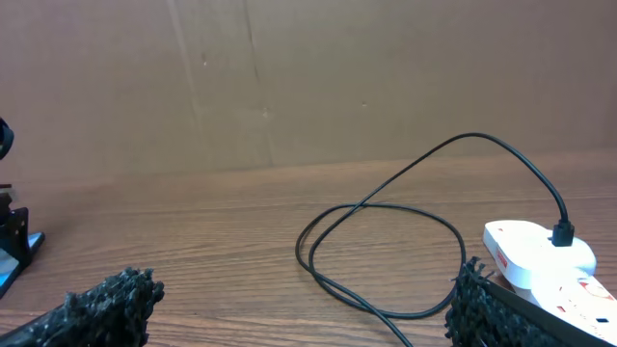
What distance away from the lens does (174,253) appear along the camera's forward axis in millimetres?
433

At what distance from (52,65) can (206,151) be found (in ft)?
1.179

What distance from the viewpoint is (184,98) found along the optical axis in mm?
632

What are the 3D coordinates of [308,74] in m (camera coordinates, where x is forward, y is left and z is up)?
(0.580, -0.004, 0.181)

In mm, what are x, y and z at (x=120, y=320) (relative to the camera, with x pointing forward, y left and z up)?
(79, 47, -38)

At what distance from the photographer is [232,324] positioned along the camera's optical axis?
12.32 inches

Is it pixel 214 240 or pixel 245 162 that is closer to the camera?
pixel 214 240

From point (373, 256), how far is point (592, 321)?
0.196 metres

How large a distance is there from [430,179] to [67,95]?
29.80 inches

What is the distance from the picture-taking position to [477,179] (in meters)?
0.509

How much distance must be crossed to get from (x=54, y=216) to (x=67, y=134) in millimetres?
221

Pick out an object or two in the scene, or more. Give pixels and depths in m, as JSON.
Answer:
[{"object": "socket", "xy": [525, 242], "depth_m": 0.286}]

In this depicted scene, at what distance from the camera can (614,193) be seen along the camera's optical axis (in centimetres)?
42.6

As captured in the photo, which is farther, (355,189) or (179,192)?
(179,192)

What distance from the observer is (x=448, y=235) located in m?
0.392

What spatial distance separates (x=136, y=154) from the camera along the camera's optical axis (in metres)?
0.701

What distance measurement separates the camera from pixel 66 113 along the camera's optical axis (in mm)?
682

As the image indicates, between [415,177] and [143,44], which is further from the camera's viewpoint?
[143,44]
